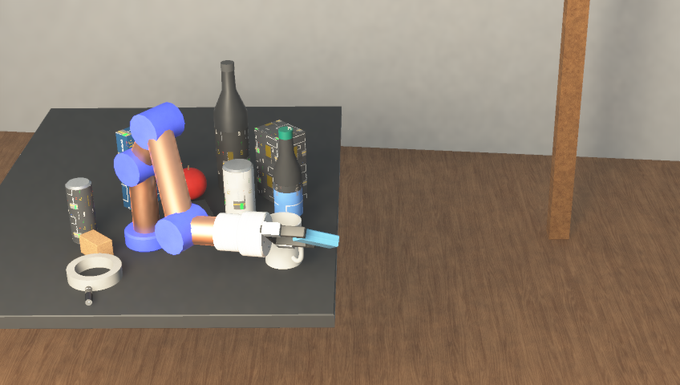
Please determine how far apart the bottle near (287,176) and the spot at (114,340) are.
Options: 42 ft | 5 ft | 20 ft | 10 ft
5 ft

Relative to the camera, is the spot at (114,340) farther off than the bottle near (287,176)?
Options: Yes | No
Yes

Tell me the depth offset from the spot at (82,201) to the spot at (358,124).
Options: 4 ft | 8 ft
8 ft

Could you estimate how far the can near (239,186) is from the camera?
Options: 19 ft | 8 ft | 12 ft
8 ft

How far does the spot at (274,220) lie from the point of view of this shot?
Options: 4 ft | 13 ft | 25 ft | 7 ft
7 ft

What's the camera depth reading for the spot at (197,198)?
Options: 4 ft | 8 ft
8 ft

